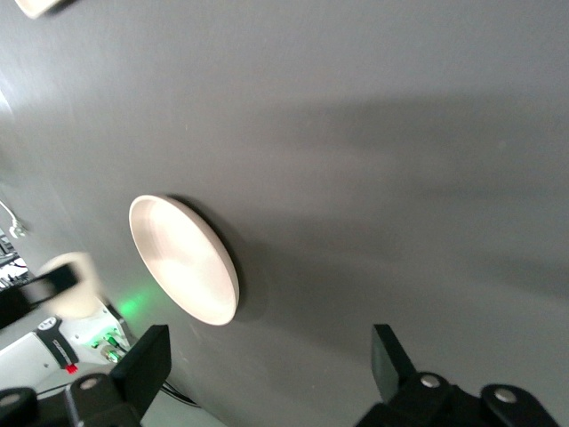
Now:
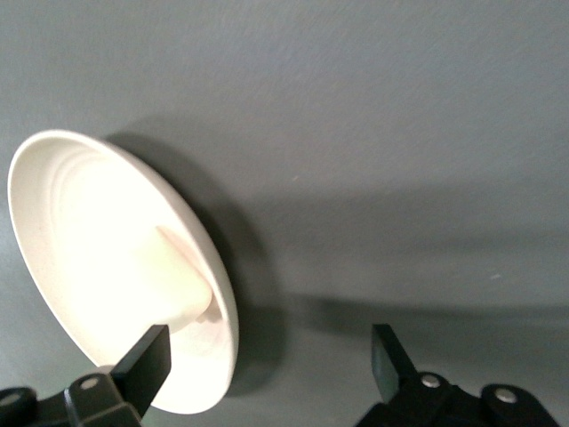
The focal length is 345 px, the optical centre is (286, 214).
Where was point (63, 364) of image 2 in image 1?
[137, 280]
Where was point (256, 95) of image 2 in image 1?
[253, 216]
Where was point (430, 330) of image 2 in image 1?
[313, 317]
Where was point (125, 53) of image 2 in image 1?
[198, 174]
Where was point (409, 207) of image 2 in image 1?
[306, 275]
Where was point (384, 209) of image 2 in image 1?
[298, 273]
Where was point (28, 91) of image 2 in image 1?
[142, 159]
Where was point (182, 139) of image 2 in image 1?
[221, 215]
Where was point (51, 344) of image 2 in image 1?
[131, 268]
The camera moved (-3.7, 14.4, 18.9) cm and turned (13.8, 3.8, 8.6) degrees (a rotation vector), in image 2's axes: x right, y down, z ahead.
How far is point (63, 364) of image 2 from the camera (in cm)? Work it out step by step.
Same point in image 1: (137, 280)
Lens distortion: small
With the camera's turn undone = (137, 280) rotated by (-13.8, -3.8, -8.6) degrees = (114, 403)
Shift in x = 114 - 63 = 51 px
Pixels from centre = 114 - 286 = -172 px
Depth = (focal length * move right - pixels from centre * move ahead) / shift = (345 * (-3.7) - (-172) * 18.9) / 51 = (-1276.5 - (-3250.8)) / 51 = 1974.3 / 51 = 38.7 cm
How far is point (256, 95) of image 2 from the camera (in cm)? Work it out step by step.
Same point in image 1: (253, 216)
Lens distortion: small
With the camera's turn undone = (253, 216) rotated by (-13.8, -3.8, -8.6) degrees = (235, 308)
Shift in y = 308 - 95 = 213 px
Pixels from centre = 308 - 214 = 94 px
Depth = (focal length * move down - pixels from centre * move ahead) / shift = (345 * 14.4 - 94 * 18.9) / 213 = (4968 - 1776.6) / 213 = 3191.4 / 213 = 15.0 cm
